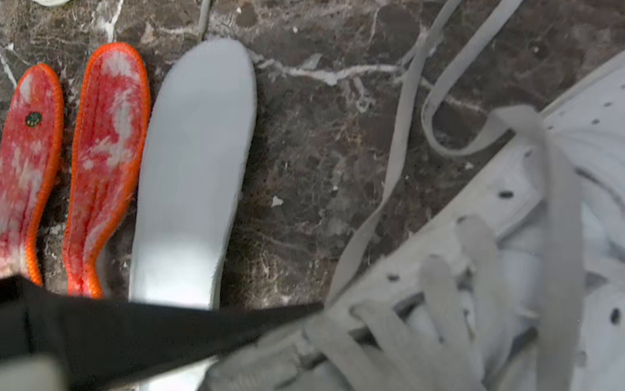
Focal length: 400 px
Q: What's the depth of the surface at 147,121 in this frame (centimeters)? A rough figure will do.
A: Approximately 28 centimeters
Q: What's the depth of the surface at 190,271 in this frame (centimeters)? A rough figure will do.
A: Approximately 24 centimeters
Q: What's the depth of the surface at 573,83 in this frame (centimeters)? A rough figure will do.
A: Approximately 20 centimeters
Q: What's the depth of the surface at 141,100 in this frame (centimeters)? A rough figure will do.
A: Approximately 28 centimeters
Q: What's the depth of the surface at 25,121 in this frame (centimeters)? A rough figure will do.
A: Approximately 32 centimeters
